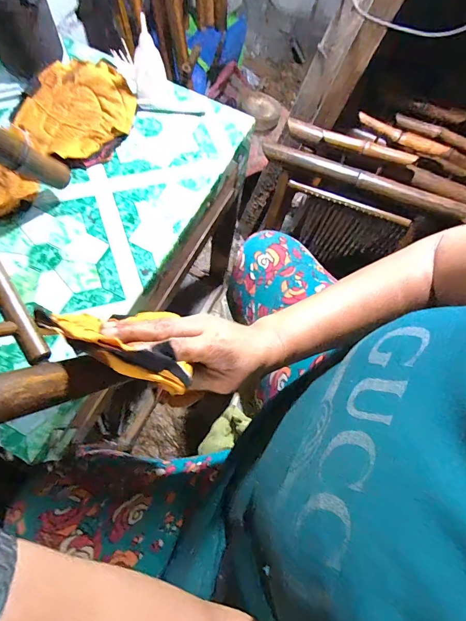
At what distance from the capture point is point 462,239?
32.6 cm

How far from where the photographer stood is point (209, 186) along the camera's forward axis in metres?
0.48

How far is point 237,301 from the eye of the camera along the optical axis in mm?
562

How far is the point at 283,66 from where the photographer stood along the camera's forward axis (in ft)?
4.33

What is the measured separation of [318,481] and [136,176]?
1.405 feet

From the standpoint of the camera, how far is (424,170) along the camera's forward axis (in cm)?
62.2

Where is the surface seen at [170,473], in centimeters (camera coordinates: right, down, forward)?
(-8.2, 21.2, 42.6)

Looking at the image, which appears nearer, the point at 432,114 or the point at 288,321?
the point at 288,321

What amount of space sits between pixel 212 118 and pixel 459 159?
0.45m

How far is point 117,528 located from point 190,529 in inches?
3.21

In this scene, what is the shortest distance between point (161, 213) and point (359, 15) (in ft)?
1.43

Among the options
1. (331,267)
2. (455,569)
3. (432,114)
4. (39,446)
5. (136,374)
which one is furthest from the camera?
(331,267)

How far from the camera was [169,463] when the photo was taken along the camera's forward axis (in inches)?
17.77

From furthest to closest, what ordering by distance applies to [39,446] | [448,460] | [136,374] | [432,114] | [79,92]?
[432,114] → [79,92] → [39,446] → [136,374] → [448,460]

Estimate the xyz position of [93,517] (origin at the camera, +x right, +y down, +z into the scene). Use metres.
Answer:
(-0.160, 0.237, 0.366)

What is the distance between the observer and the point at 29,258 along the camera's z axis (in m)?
0.40

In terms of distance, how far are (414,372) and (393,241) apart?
0.67m

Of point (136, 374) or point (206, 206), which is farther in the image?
point (206, 206)

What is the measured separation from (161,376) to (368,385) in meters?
0.14

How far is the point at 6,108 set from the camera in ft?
1.60

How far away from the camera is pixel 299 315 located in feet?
1.19

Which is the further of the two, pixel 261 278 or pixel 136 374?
pixel 261 278

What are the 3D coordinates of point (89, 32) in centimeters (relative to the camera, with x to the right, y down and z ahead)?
(-32.5, -62.1, 76.9)
